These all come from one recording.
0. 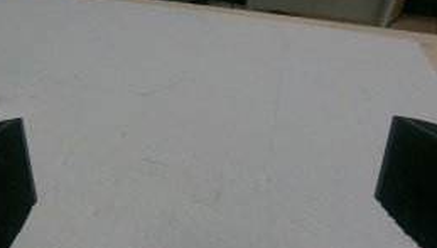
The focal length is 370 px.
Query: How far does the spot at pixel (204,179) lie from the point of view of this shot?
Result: About 19 cm from the camera.
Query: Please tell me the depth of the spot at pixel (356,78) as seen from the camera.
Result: Depth: 31 cm.
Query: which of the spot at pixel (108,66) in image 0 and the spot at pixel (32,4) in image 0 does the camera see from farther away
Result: I'd go with the spot at pixel (32,4) in image 0.
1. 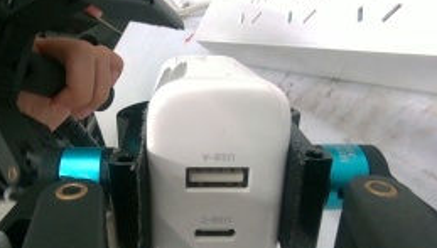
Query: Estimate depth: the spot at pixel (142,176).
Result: It's roughly 8 cm from the lens.
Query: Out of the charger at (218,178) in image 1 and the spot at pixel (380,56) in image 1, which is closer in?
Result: It looks like the charger at (218,178) in image 1 is nearer.
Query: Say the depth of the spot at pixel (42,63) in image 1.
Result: Close to 20 cm.
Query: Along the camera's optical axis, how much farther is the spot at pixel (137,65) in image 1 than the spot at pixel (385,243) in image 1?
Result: That's about 37 cm.
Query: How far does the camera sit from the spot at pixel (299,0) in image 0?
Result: Close to 177 cm.
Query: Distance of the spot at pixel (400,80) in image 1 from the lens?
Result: Around 15 cm.
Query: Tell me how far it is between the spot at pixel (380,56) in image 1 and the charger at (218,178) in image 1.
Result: approx 9 cm
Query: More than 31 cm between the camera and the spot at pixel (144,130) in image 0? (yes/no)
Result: no
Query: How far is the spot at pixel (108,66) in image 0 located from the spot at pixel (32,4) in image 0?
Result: I'd say 19 cm.
